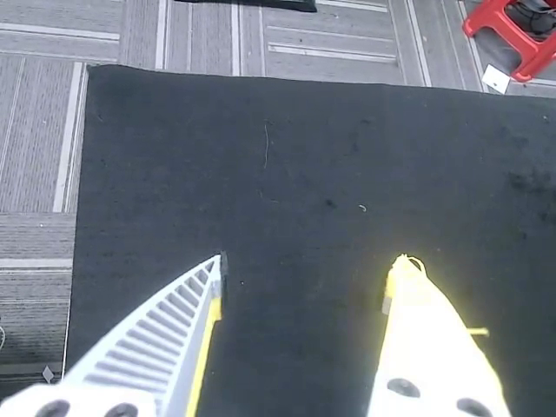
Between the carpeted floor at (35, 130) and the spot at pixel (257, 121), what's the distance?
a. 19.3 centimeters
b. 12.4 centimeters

a

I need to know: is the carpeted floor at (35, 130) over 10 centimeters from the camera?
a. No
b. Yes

b

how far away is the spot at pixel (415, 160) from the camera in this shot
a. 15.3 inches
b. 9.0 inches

a

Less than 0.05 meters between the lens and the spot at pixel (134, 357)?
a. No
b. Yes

a

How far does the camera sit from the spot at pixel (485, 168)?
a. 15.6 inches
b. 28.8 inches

a

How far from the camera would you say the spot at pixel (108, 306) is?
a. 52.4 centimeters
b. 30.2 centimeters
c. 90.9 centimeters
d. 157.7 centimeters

b

